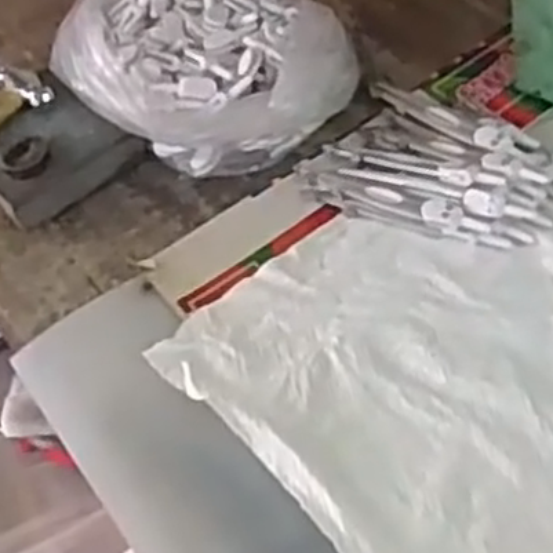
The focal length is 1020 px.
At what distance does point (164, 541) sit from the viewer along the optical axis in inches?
20.53

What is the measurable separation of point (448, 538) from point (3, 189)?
1.084 ft

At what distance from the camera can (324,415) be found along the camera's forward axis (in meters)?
0.544

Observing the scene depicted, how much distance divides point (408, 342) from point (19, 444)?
0.298m

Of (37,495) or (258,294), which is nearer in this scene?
(258,294)

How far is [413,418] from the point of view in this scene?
54.2cm

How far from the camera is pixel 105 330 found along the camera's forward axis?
587mm

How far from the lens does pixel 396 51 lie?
71.6 cm

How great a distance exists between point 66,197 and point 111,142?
46 millimetres

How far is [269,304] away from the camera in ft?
1.939

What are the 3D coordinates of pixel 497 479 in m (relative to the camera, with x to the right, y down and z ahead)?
(0.108, 0.098, 0.520)

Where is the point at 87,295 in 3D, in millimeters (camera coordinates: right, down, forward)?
(-112, 10, 614)

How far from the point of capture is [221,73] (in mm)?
641

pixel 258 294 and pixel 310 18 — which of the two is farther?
pixel 310 18

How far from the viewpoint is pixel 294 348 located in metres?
0.573

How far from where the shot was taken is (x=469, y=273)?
59.0cm

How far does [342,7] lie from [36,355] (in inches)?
13.58

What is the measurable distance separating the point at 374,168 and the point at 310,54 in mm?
83

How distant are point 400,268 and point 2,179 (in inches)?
9.87

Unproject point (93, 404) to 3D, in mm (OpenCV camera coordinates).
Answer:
(-98, 67, 560)
